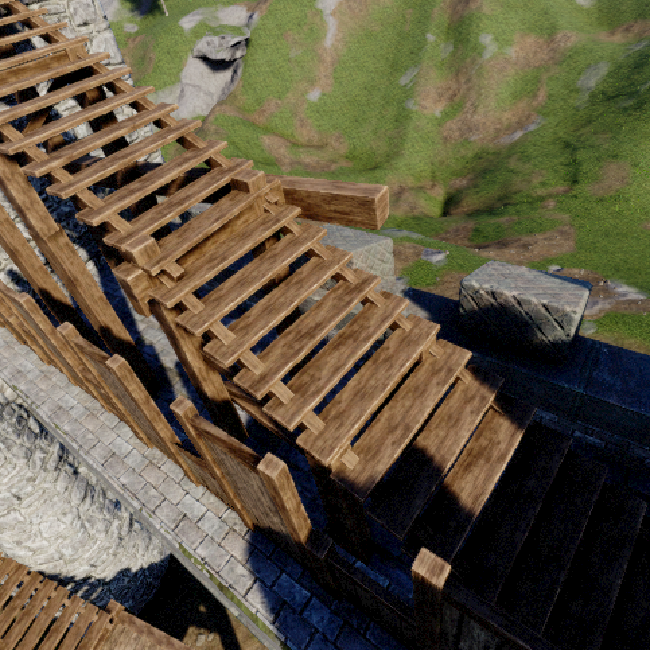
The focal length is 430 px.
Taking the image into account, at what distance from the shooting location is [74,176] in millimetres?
4035

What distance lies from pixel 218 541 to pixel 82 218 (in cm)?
364

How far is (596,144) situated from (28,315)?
4567 cm

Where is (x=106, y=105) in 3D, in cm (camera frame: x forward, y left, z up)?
(446, 243, 244)

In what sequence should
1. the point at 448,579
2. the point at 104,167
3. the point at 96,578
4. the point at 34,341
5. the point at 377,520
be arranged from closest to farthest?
the point at 448,579 < the point at 377,520 < the point at 104,167 < the point at 34,341 < the point at 96,578

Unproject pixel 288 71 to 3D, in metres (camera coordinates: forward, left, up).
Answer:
(51.73, 4.69, 31.94)

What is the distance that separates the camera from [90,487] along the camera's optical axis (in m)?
11.4

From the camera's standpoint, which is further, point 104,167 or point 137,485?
point 137,485

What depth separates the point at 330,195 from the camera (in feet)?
14.9

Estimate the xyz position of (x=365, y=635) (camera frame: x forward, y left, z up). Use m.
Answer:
(4.07, -0.34, -2.73)

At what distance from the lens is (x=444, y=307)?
6.79 metres

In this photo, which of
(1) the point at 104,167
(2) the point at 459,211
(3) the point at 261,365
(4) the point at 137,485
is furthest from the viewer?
(2) the point at 459,211

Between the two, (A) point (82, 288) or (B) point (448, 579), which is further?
(A) point (82, 288)

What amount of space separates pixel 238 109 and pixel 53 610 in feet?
168

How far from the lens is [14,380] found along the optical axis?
23.2ft

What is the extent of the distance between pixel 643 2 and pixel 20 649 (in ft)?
228

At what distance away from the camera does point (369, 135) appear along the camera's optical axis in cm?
4899

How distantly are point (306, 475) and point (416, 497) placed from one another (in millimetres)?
2989

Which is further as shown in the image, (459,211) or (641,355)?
(459,211)

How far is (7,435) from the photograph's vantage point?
9.09m

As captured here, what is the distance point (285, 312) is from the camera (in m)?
4.03

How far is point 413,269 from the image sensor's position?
27.4 m

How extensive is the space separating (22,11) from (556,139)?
46625 mm
